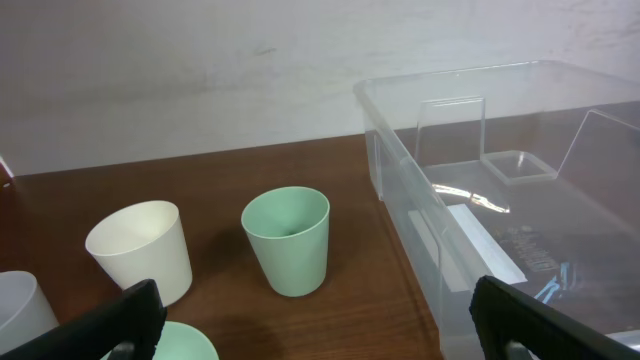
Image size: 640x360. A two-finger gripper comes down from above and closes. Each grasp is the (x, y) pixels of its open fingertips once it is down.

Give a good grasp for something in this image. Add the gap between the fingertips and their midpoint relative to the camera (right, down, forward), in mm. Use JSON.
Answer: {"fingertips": [[93, 275], [192, 228]], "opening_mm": 90, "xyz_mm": [-165, 65, 305]}

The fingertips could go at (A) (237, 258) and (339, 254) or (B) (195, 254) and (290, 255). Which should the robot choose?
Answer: A

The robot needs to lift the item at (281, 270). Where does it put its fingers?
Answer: [[242, 245], [337, 225]]

